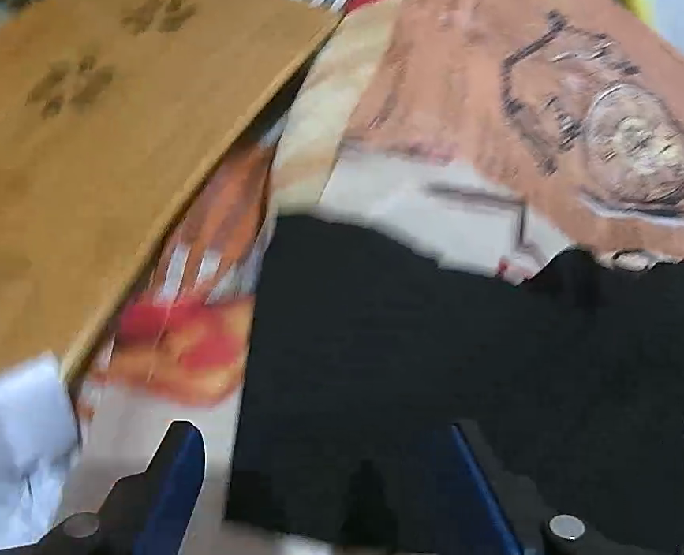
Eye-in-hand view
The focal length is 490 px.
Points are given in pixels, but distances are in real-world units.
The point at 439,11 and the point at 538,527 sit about four hundred sixty-two millimetres from each other.
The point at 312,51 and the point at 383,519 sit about four hundred six millimetres from each other.
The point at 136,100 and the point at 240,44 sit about one hundred eighteen millimetres from each other.
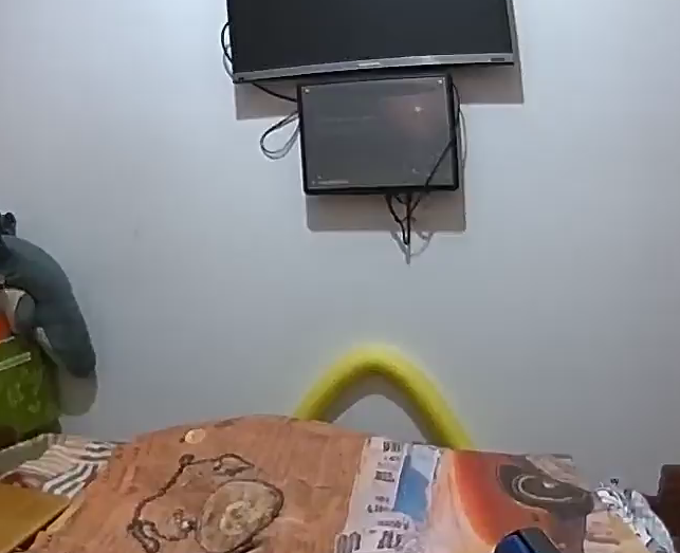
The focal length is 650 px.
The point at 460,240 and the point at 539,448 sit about five hundred ninety-two millimetres from each other.
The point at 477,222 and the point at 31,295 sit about one thousand two hundred fifty millimetres from each other.
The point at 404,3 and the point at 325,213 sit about five hundred eighty-nine millimetres from each other.
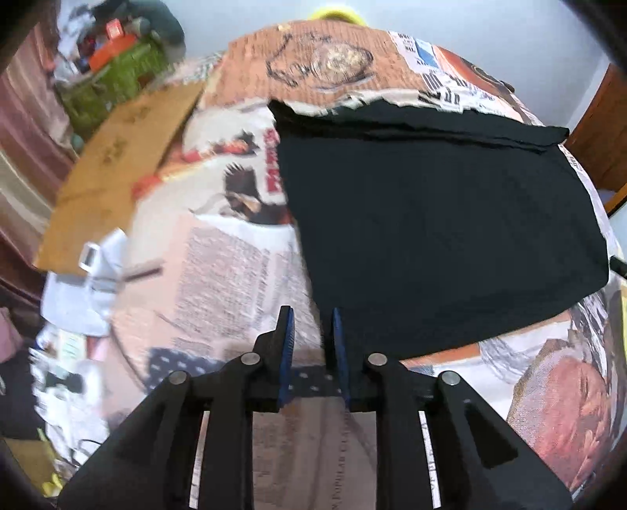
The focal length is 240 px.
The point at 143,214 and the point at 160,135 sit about two hundred seventy-five millimetres from each other.
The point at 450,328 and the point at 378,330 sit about forty-six millimetres from each other.
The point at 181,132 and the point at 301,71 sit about two hundred sixty-seven millimetres from each other.
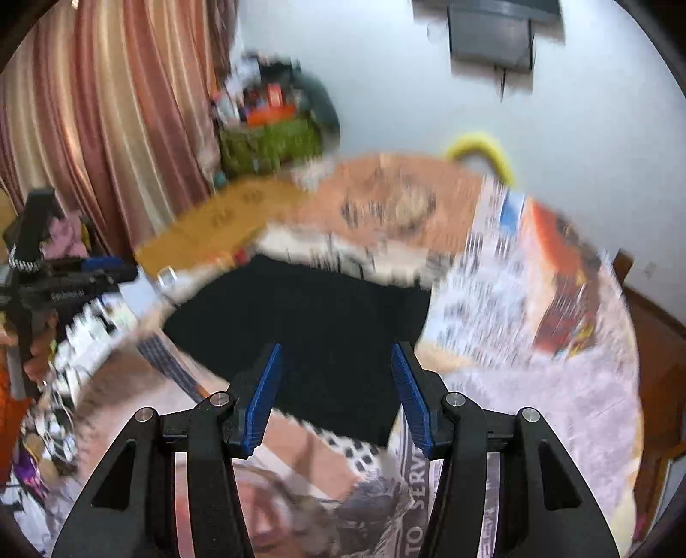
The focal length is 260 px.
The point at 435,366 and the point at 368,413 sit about eighty-four millimetres from each other.
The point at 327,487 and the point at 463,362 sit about one hundred seventy-six millimetres from each other.
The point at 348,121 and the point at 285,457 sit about one thousand six hundred eighty-seven millimetres from each other.
